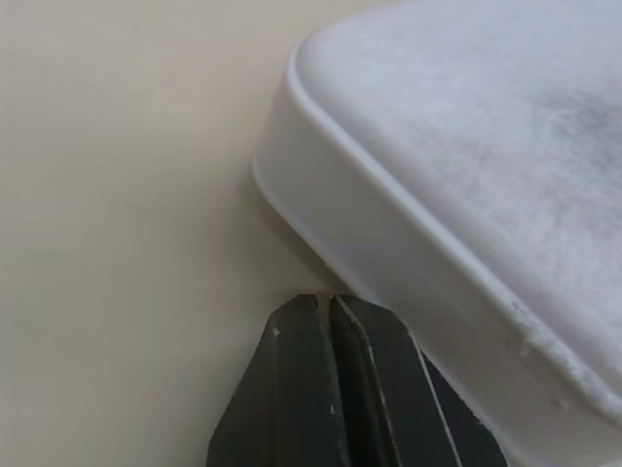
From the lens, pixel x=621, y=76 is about 11.0cm away.
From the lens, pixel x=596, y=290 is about 7.8cm away.
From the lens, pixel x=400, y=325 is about 7.8cm away.
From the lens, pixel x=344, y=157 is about 8.7cm away.
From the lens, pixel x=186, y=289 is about 10.2cm away.
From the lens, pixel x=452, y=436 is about 6.2cm away.
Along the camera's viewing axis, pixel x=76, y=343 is 9.1cm out.
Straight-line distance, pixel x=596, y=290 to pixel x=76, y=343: 7.7cm.
